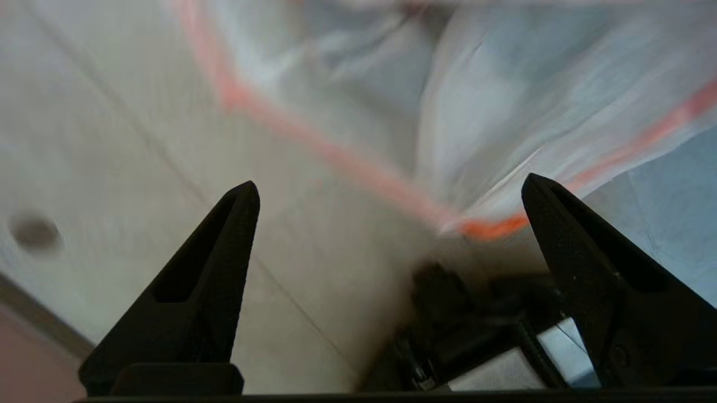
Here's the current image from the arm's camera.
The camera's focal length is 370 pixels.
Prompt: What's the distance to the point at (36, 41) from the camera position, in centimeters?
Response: 49.8 centimeters.

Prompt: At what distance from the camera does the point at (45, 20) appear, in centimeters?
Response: 48.4 centimeters or so.

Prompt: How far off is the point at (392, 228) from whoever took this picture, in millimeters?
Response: The camera is 649 millimeters from the point at (392, 228).

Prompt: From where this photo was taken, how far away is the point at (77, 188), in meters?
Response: The point at (77, 188) sits about 0.556 meters away.

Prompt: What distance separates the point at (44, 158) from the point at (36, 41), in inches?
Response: 6.3 inches

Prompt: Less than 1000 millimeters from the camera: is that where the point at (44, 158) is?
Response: Yes

